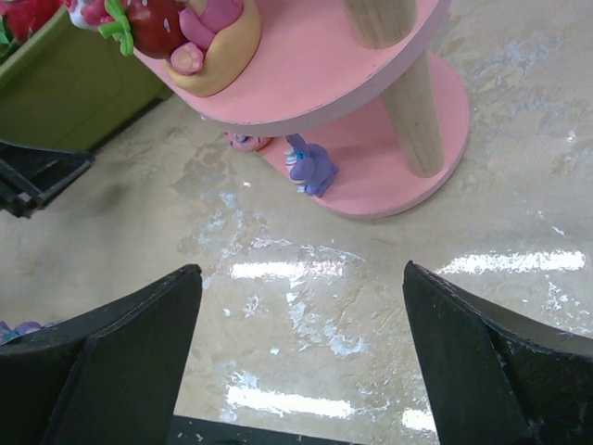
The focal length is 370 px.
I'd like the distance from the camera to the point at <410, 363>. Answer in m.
0.305 m
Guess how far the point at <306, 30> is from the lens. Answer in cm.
18.6 cm
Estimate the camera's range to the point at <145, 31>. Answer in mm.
165 mm
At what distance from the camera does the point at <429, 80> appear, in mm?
204 mm
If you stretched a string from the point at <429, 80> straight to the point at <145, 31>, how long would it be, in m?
0.148 m
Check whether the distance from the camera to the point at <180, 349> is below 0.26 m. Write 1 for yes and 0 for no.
1
